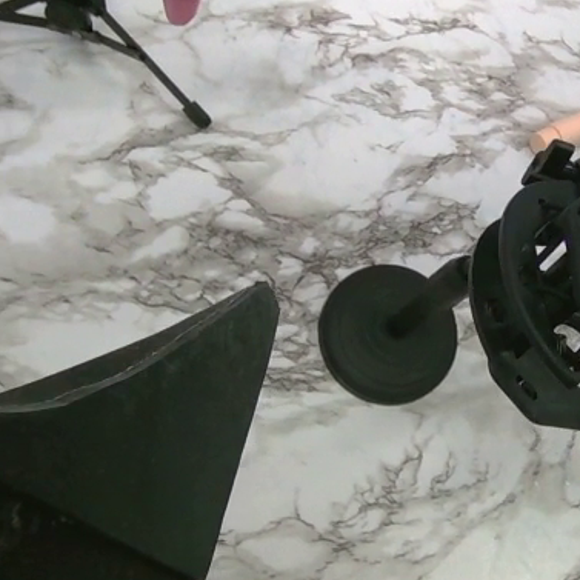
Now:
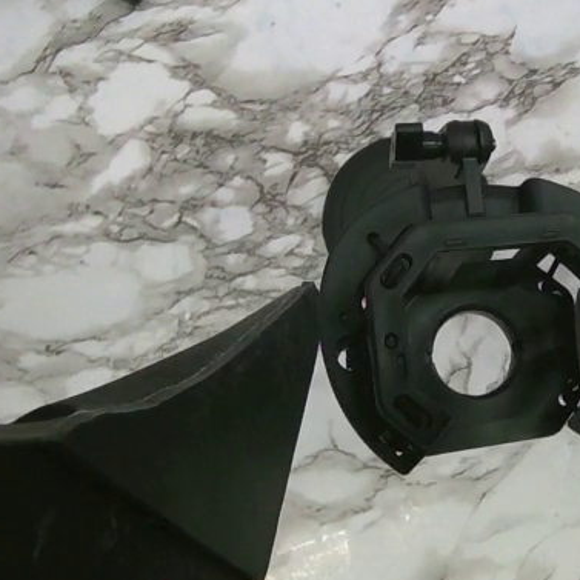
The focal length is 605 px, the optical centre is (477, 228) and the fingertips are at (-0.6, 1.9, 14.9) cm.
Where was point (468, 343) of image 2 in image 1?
[421, 438]
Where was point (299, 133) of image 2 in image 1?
[310, 246]
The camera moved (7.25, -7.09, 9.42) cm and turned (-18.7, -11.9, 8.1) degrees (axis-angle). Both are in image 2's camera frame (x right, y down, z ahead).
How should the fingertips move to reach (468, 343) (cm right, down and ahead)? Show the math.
In image 1: (421, 438)
Lens distortion: small
Corrected for the turn = (421, 438) rotated by (18.7, 11.9, -8.1) degrees = (563, 230)
Disparity in y = 230 - 343 = -113 px
Pixels from centre = 230 - 228 = 2 px
Depth = (focal length * move down - pixels from centre * move ahead) / disparity = (605 * (-7.09) - 2 * 9.42) / (-113) = (-4289.45 - 18.84) / (-113) = -4308.29 / (-113) = 38.1 cm
Right of the camera = (x - centre x) * depth / focal length = (468 - 477) * 38.1 / 605 = -0.6 cm
Down from the camera = (y - centre y) * depth / focal length = (343 - 228) * 38.1 / 605 = 7.2 cm
From the fingertips = (right, down, depth) - fingertips = (-0.6, 7.2, 38.1) - (-0.6, 1.9, 14.9) = (0.0, 5.3, 23.2) cm
Between the fingers? no
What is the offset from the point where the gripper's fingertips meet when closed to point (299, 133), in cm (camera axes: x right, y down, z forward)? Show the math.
In image 1: (310, 246)
Lens distortion: small
Corrected for the turn = (310, 246) rotated by (18.7, 11.9, -8.1) degrees = (427, 61)
Disparity in x = 427 - 299 = 128 px
Pixels from centre = 427 - 477 = -50 px
Depth = (focal length * move right - pixels from centre * move ahead) / disparity = (605 * 7.25 - (-50) * 9.42) / 128 = (4386.25 - (-471)) / 128 = 4857.25 / 128 = 37.9 cm
Right of the camera ~ -11.3 cm
Down from the camera ~ -6.1 cm
From the fingertips = (right, down, depth) - fingertips = (-11.3, -6.1, 37.9) - (-0.6, 1.9, 14.9) = (-10.7, -8.0, 23.0) cm
Between the fingers? no
